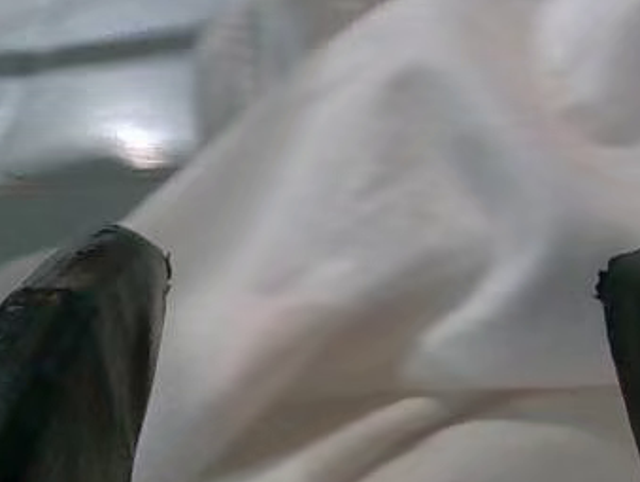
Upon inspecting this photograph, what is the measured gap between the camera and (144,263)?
92 millimetres

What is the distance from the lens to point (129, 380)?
3.35 inches

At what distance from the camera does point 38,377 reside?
0.066m

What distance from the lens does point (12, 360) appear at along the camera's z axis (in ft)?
0.218
